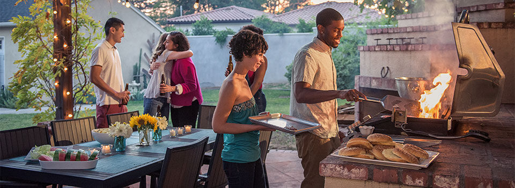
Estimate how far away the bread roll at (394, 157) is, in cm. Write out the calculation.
Edges: (382, 151), (406, 162)
True span ≈ 12.1 cm
Apparent span = √((406 − 382)² + (162 − 151)²) = 26 px
Focal length ≈ 430 px
Depth = focal length × true span / apparent span = 430 × 12.1 / 26 = 200.1 cm
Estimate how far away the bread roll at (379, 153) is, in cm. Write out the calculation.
Edges: (373, 146), (393, 147)
True span ≈ 9.7 cm
Apparent span = √((393 − 373)² + (147 − 146)²) = 20 px
Depth = focal length × true span / apparent span = 430 × 9.7 / 20 = 208.6 cm
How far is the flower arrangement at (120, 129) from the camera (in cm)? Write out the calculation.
Edges: (108, 129), (133, 130)
True span ≈ 18.1 cm
Apparent span = √((133 − 108)² + (130 − 129)²) = 25 px
Depth = focal length × true span / apparent span = 430 × 18.1 / 25 = 311.3 cm
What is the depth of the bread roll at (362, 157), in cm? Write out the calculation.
Edges: (352, 156), (374, 158)
True span ≈ 10.6 cm
Apparent span = √((374 − 352)² + (158 − 156)²) = 22 px
Depth = focal length × true span / apparent span = 430 × 10.6 / 22 = 207.2 cm
